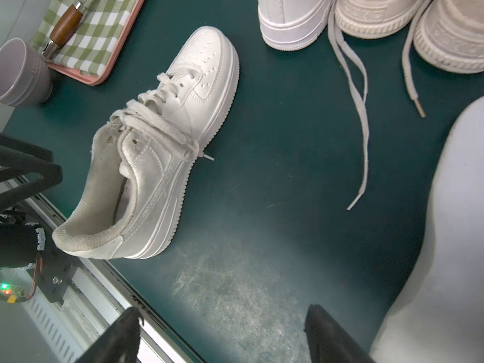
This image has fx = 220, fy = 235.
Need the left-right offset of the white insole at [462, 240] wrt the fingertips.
right by 18.3 cm
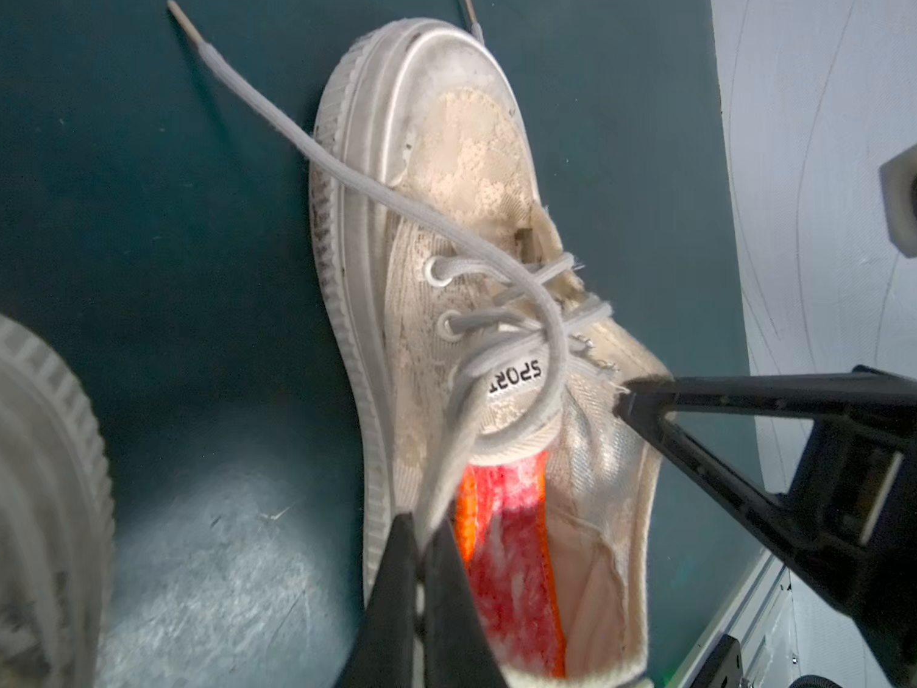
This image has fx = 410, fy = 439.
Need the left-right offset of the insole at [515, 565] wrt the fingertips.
right by 3.6 cm
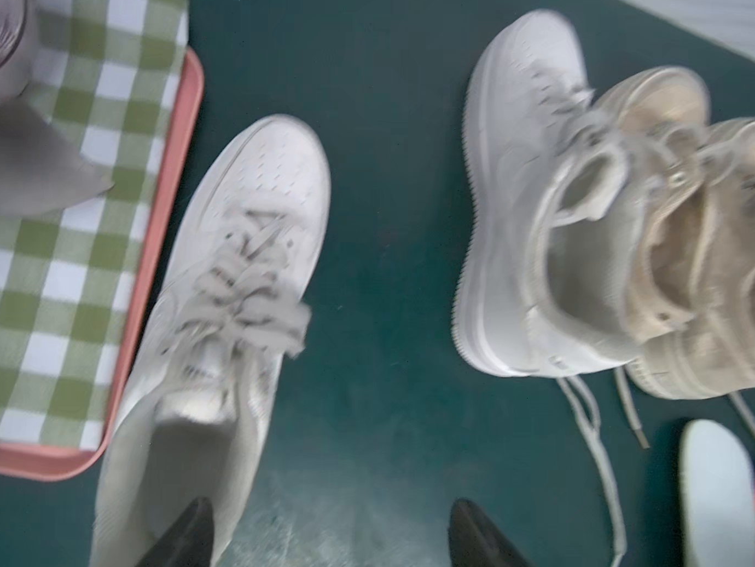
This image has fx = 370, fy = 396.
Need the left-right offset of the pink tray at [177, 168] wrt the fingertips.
left by 11.4 cm
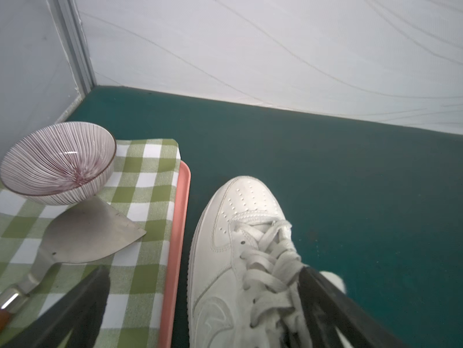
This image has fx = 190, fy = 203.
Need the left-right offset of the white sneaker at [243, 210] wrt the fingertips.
right by 3.6 cm
